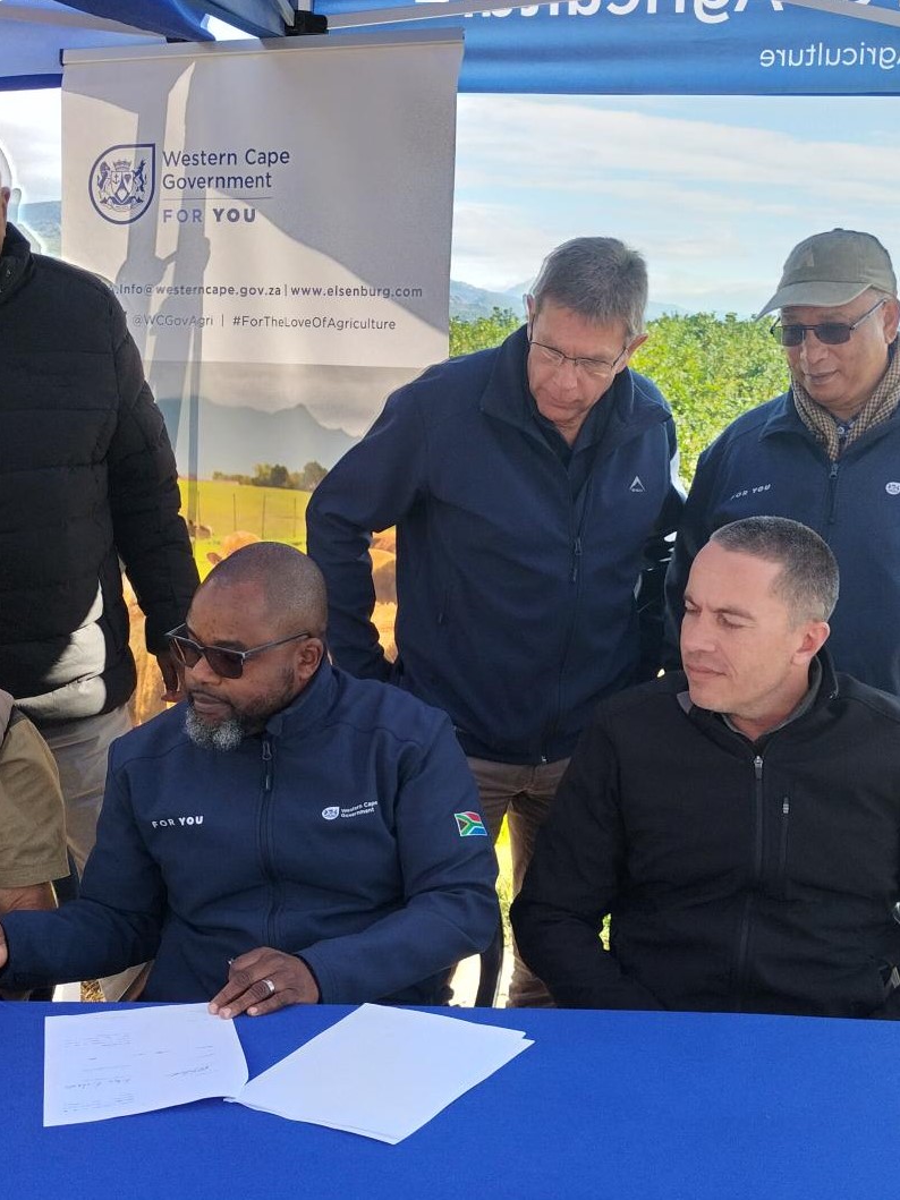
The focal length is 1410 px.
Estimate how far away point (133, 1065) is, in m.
1.828
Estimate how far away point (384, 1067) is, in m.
1.804
